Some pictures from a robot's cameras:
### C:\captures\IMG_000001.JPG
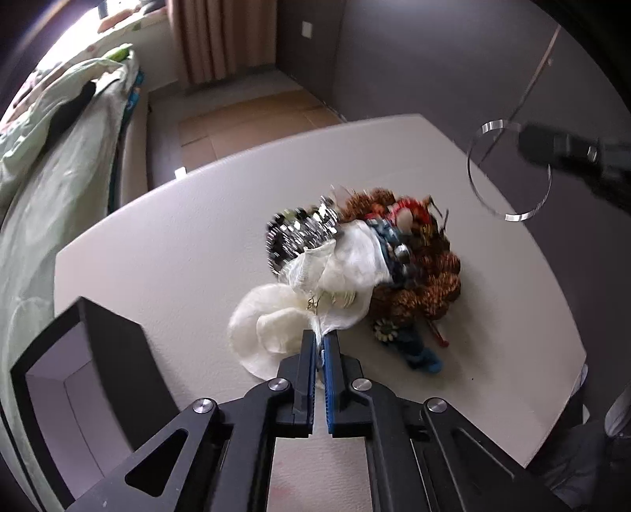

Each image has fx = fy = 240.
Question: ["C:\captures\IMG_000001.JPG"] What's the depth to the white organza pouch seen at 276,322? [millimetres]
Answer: about 118 mm

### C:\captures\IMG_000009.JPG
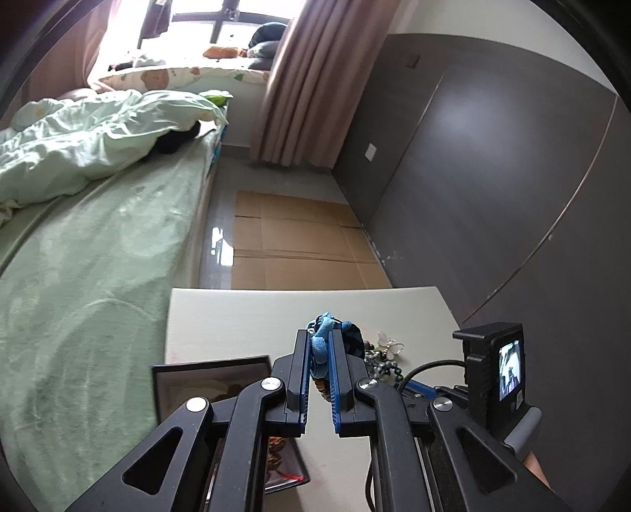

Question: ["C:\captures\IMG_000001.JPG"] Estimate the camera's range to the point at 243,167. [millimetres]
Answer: about 174 mm

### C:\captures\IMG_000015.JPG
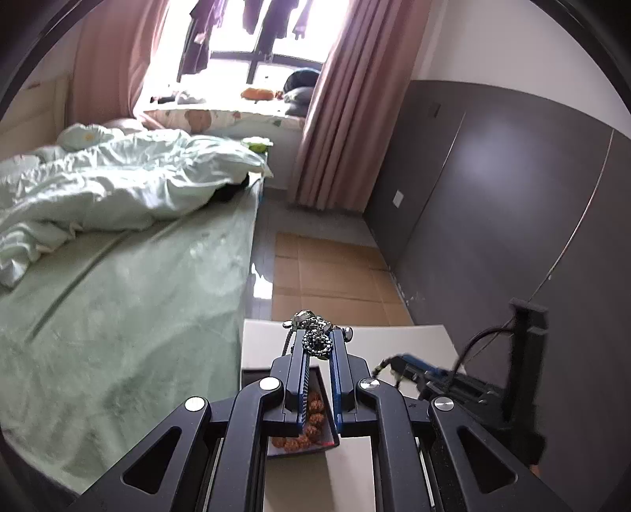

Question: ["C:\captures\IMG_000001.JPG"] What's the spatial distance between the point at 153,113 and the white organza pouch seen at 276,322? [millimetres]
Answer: about 1479 mm

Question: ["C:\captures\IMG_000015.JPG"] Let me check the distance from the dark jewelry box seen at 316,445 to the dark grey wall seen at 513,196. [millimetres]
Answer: about 898 mm

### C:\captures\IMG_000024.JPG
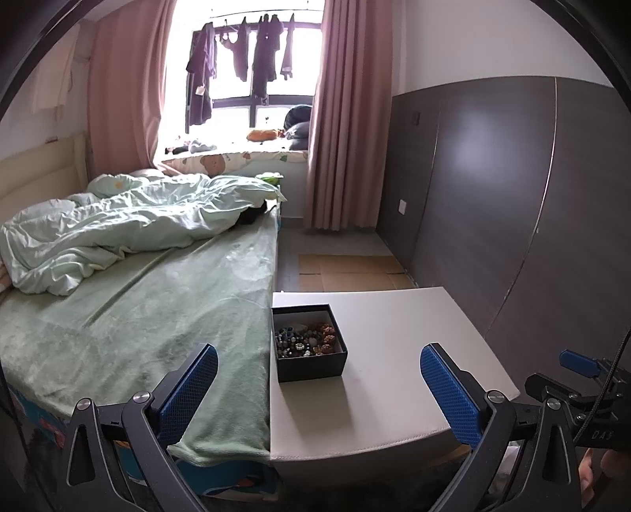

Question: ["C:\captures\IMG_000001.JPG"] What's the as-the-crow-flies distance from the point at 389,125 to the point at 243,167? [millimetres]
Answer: about 157 mm

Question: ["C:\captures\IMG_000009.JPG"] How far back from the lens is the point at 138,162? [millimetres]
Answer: about 411 mm

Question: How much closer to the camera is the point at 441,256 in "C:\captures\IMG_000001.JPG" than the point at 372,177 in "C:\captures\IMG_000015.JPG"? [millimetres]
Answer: 1463 mm

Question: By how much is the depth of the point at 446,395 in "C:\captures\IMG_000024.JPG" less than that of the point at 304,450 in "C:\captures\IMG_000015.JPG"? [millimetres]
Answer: 139 mm

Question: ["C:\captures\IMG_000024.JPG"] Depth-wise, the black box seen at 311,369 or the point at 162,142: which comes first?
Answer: the black box seen at 311,369

